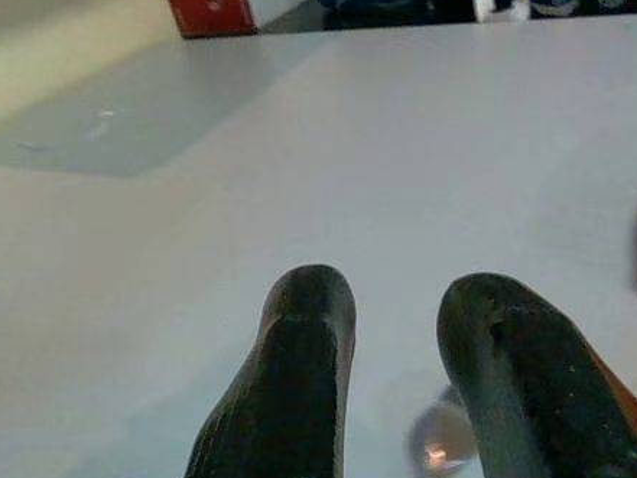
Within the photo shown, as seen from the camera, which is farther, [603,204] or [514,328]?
[603,204]

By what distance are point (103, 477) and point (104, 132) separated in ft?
1.422

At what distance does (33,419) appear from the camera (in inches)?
10.54

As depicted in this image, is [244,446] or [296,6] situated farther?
[296,6]

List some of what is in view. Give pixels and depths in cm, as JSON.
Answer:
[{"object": "silver spoon", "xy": [429, 446], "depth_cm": 20.1}]

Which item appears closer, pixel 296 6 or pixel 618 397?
pixel 618 397

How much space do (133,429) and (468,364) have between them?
20.0 centimetres

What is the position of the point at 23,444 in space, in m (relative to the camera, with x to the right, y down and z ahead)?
(-0.126, 0.088, 0.257)

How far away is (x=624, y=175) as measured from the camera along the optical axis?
31.5 cm

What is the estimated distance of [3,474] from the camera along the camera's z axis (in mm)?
245

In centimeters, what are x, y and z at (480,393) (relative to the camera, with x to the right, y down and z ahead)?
(2.3, 2.2, 8.0)

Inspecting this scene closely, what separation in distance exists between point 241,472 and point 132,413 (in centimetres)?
21.7

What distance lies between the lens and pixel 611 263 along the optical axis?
261mm

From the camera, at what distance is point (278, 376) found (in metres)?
0.066

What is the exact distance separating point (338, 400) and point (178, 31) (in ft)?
2.964

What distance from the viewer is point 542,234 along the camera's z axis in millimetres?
290

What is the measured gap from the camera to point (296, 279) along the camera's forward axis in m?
0.091

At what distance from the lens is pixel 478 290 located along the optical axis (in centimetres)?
8.6
